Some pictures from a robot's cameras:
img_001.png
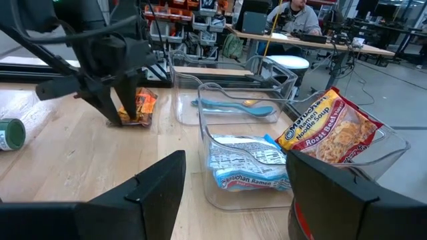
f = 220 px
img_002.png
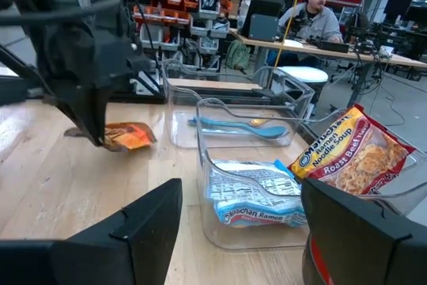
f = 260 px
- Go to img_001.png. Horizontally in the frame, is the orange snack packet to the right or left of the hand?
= right
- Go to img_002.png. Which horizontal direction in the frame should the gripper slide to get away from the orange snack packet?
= left
